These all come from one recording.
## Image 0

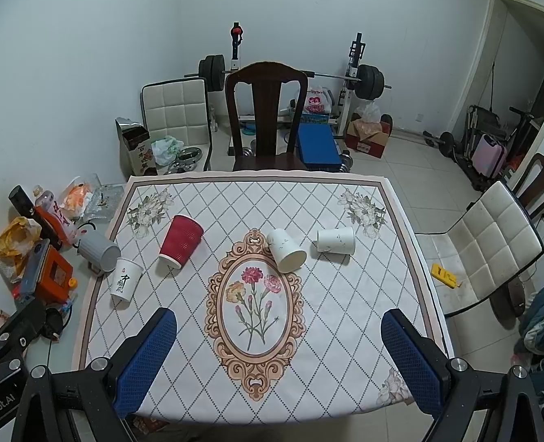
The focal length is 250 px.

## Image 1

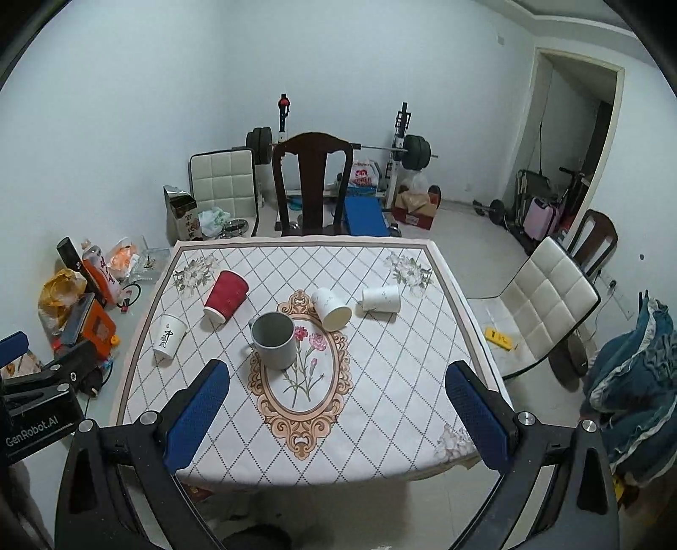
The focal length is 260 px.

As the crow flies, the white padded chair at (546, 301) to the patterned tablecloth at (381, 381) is 35.6 inches.
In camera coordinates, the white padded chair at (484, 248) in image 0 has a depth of 33.0 inches.
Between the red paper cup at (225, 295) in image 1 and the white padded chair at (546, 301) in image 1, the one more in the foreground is the red paper cup.
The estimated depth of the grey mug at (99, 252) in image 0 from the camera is 20.4 inches.
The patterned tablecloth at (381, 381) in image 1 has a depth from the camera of 20.9 inches.
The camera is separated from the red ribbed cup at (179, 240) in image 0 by 22.4 inches.
